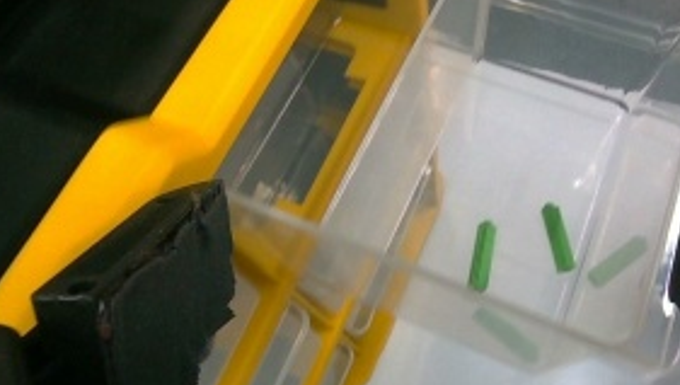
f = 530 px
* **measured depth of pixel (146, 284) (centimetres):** 7.0
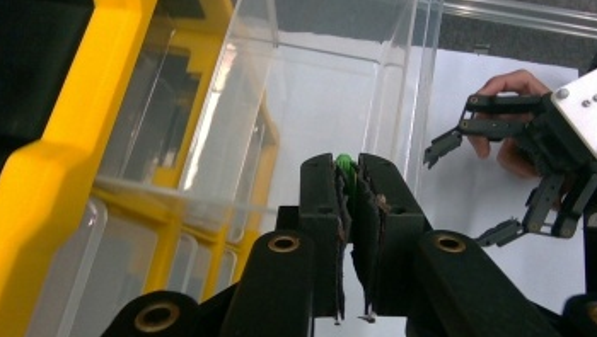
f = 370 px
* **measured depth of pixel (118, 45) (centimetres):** 12.7
